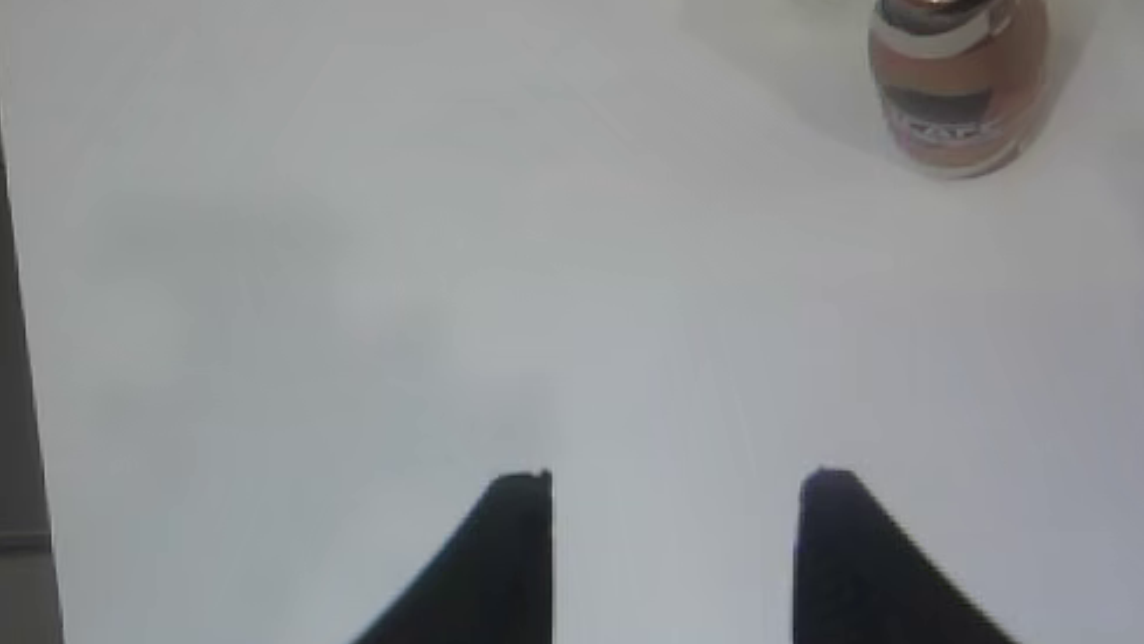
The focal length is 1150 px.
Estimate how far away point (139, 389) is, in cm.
53.1
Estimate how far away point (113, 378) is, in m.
0.537
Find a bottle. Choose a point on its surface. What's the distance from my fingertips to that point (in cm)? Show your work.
Where the fingertips would meet: at (671, 556), depth: about 12.0 cm
Bottle: at (958, 45), depth: about 33.6 cm
Forward = object depth - fingertip depth = 33.6 - 12.0 = 21.6 cm
Right of the fingertips: about 8.8 cm
Down from the fingertips: about -9.2 cm
Distance = sqrt(forward^2 + right^2 + down^2) = sqrt(21.6^2 + 8.8^2 + (-9.2)^2) = 25.1 cm
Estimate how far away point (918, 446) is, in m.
0.420
